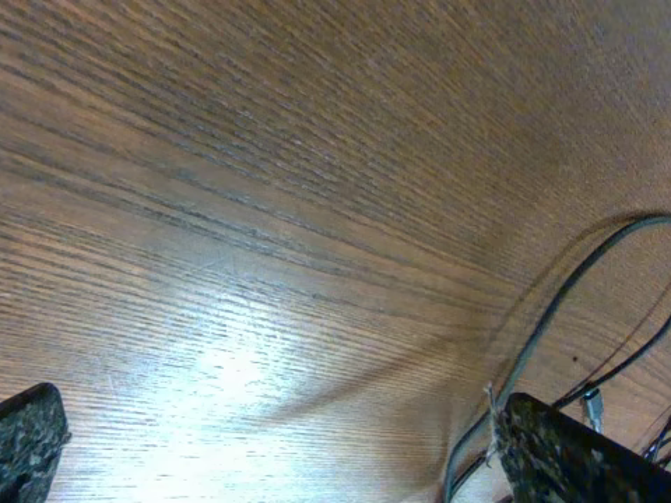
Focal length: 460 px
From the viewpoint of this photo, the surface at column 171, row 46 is 10 centimeters away.
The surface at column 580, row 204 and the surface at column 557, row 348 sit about 10 centimeters from each other.
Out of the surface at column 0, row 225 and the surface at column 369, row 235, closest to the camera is the surface at column 0, row 225.
